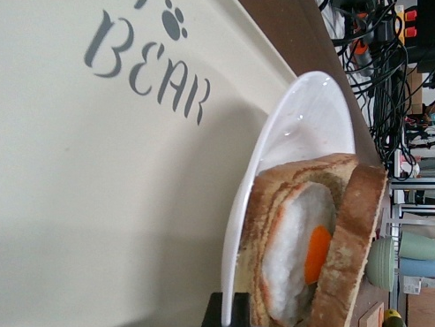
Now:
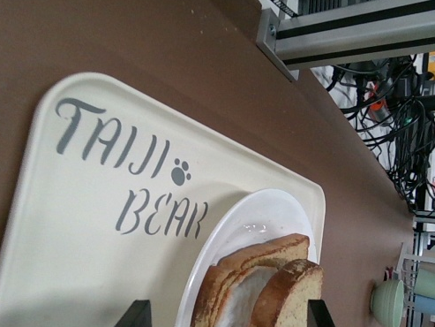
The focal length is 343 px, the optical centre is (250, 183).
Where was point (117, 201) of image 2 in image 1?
[85, 16]
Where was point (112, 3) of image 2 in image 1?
out of view
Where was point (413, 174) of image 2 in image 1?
[389, 138]
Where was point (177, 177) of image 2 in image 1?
[170, 26]
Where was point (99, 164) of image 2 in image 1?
out of view
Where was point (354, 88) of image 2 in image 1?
[341, 19]
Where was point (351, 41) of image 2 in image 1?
out of view
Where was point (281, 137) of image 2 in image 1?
[282, 39]
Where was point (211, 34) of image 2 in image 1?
out of view
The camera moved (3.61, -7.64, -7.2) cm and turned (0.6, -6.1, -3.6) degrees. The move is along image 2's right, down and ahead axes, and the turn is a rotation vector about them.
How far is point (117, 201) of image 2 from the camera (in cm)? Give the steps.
Same point in image 1: (85, 16)
Lens distortion: small
Without the rotation = (85, 16) rotated by (-0.6, 6.1, 3.6) degrees = (139, 19)
Disparity in y = 19 - 201 = -182 px
Pixels from centre = 19 - 183 = -164 px
Depth = (focal length · move down - pixels from centre · move ahead) / disparity = (343 · (-7.64) - (-164) · (-7.2)) / (-182) = (-2620.52 - 1180.8) / (-182) = -3801.32 / (-182) = 20.9 cm
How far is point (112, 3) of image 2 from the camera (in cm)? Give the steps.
Same point in image 1: out of view, so can't triangulate
Depth ≈ 19.9 cm
